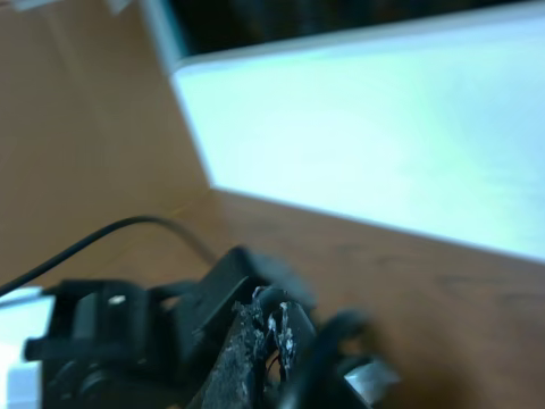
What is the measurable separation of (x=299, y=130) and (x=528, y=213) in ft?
1.439

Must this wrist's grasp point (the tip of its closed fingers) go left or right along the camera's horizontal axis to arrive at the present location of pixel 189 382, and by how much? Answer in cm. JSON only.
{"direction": "left", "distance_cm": 4.7}

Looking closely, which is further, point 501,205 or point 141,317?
point 501,205

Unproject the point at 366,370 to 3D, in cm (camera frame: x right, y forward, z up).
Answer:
(7.4, 29.5, -13.3)

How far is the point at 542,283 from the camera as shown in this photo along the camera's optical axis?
1.867 feet

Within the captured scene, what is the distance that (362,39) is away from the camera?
61.2cm

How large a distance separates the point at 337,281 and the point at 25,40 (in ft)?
2.616

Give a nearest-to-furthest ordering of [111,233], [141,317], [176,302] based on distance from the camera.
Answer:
[141,317]
[176,302]
[111,233]

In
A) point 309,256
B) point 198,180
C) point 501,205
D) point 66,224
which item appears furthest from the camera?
point 198,180

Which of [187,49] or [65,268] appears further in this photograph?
[187,49]

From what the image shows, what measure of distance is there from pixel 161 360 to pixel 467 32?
54.4cm

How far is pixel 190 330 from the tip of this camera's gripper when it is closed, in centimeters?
15.3

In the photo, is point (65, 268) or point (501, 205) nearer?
point (501, 205)

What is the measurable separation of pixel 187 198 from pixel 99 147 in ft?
0.970

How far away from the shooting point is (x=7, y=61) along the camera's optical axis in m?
0.724

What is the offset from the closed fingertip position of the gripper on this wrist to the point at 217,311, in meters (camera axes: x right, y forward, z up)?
(-0.031, 0.129, -0.031)

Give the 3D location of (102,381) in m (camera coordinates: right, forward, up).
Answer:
(-0.090, 0.192, -0.094)

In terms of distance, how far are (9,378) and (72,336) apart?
0.032 meters

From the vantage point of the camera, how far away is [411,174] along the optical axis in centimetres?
67.2

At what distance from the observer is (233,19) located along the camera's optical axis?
2.709 ft

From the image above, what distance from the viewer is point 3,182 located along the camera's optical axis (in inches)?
29.58

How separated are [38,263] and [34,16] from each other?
0.534 m

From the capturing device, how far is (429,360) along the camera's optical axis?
0.512 metres

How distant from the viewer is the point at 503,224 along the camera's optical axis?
1.996ft

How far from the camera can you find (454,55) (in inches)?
20.66

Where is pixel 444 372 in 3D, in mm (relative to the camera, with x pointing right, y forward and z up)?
(228, 493, -222)

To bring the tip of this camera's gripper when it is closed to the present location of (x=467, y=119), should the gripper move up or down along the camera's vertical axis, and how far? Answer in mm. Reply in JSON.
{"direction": "up", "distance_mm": 162}
